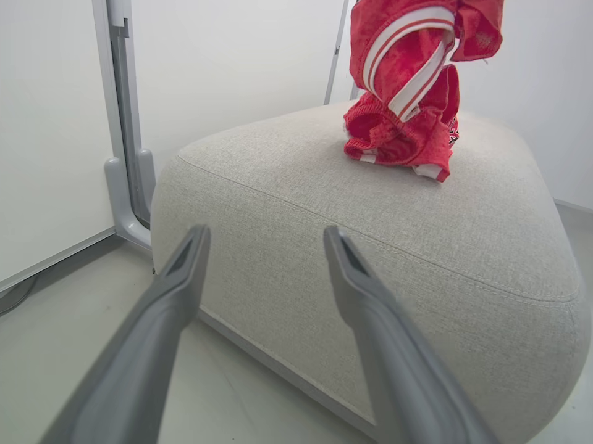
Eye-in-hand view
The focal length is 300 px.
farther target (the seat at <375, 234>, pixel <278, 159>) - pixel <278, 159>
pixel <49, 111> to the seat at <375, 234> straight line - 55.0 centimetres
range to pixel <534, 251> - 29.5 centimetres
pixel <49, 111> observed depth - 45.9 centimetres
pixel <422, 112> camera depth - 36.5 centimetres
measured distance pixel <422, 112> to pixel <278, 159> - 18.5 centimetres
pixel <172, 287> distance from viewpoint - 7.5 centimetres
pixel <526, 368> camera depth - 25.9 centimetres
